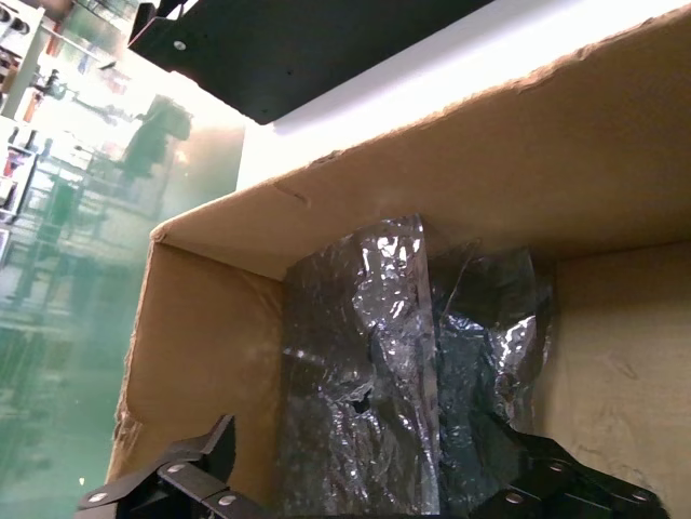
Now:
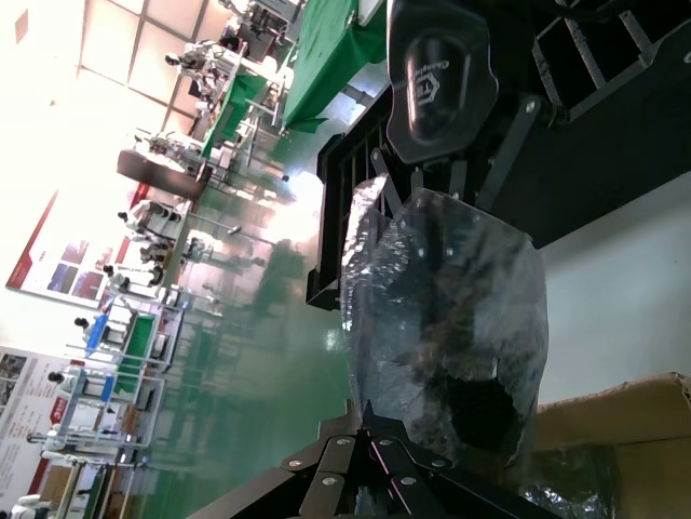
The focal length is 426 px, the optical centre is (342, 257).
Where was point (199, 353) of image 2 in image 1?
[54, 206]
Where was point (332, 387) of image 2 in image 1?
hidden
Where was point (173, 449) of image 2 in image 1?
[18, 307]
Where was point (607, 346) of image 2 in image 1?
hidden
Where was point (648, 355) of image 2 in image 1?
hidden
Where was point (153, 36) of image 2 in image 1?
out of view
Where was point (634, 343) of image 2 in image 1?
hidden
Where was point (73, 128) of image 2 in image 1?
out of view
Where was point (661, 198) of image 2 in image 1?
out of view
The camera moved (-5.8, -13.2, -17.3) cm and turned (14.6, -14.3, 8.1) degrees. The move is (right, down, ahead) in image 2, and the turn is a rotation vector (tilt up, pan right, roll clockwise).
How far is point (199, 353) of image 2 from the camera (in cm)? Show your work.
Match in image 1: (54, 206)
Lens distortion: small
Without the rotation = (54, 206) rotated by (-14.6, 14.3, -8.1) degrees = (190, 345)
Disparity in x = 190 − 199 = -9 px, too small to triangulate
Depth by eye ≈ 505.6 cm
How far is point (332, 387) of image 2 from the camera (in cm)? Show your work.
Match in image 1: hidden, so can't triangulate
Depth by eye ≈ 229.7 cm
